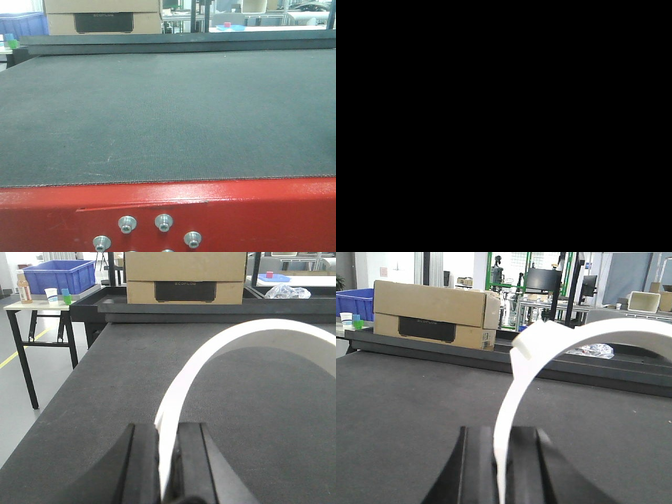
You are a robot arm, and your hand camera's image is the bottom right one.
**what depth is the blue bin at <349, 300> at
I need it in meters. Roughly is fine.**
1.80

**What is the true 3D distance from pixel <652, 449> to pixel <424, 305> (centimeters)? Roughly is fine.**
91

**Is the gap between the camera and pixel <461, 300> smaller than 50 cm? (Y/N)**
N.

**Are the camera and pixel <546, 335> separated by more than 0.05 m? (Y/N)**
Y.

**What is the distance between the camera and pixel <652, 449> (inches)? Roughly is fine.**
27

